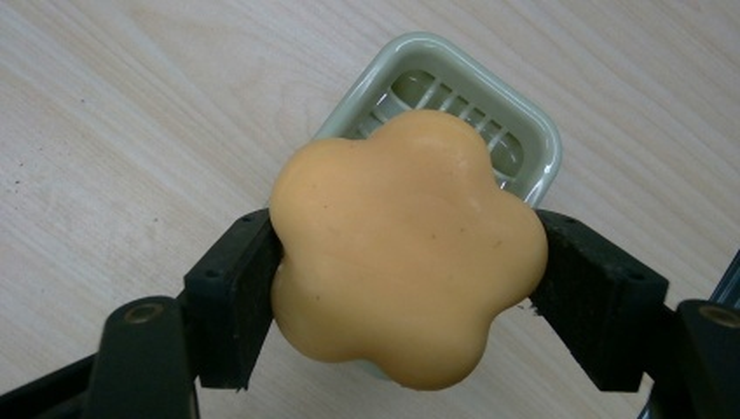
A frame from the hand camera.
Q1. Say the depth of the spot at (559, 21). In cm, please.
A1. 18.9

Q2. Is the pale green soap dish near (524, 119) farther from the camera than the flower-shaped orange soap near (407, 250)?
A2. yes

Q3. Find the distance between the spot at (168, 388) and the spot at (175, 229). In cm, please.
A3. 12.8

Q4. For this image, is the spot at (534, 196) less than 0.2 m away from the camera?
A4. yes

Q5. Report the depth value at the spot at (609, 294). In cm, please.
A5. 6.8

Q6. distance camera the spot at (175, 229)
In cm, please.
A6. 16.4

